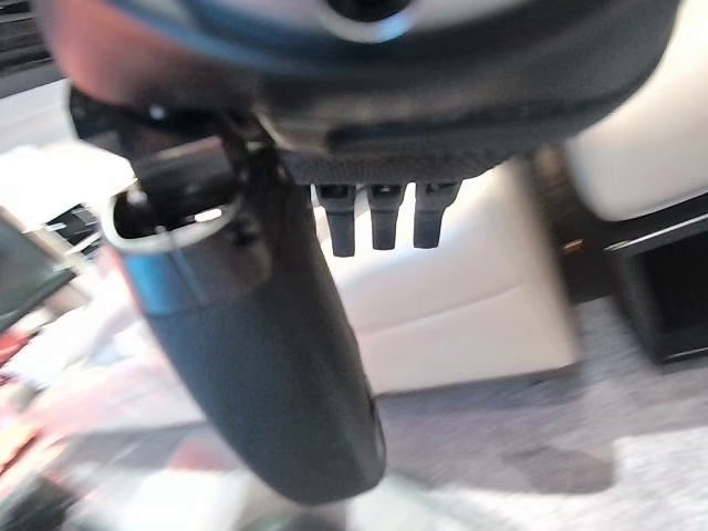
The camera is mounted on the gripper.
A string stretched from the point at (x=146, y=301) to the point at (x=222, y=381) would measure 21 mm.
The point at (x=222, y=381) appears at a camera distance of 66 mm.
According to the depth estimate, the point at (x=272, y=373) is 67 mm from the camera.
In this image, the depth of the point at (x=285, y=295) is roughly 63 mm.
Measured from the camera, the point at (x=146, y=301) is 57 mm away.
